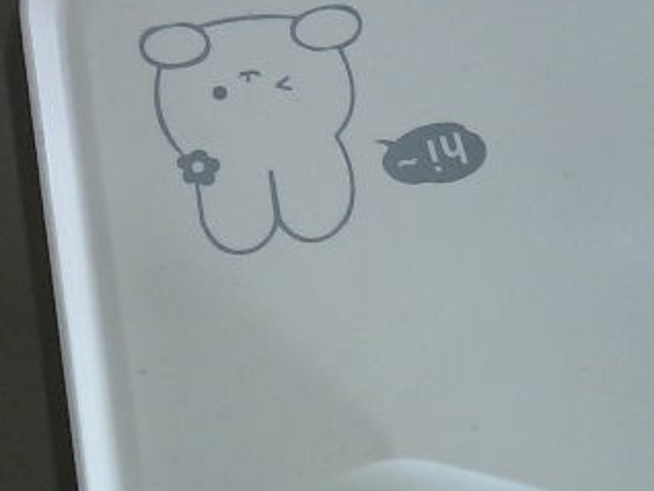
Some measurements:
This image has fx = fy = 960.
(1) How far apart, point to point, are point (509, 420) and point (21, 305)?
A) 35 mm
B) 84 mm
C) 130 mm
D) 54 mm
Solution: C) 130 mm
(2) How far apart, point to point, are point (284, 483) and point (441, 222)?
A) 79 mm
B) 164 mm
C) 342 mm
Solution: A) 79 mm
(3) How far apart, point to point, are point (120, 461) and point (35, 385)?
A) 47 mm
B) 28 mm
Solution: B) 28 mm
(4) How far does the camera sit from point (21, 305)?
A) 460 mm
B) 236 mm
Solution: B) 236 mm
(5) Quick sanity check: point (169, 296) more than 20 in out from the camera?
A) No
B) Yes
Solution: A) No
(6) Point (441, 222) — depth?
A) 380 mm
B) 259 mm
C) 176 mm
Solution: B) 259 mm
